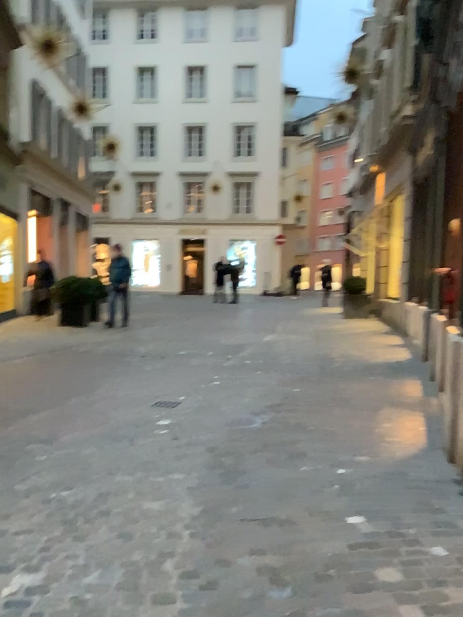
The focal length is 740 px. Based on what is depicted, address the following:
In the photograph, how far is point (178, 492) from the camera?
157 inches

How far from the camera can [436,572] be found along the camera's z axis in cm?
286

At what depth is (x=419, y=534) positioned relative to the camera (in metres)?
3.28

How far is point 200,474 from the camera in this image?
4.32 m

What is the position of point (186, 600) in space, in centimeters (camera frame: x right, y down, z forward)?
(-17, 108, 269)

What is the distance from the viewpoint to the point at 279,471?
4376mm

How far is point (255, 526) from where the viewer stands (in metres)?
3.44

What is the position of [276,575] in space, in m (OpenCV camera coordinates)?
(0.18, 1.06, 2.89)

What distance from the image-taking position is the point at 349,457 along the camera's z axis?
4641 mm

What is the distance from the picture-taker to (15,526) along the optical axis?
347cm

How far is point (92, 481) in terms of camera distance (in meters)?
4.18
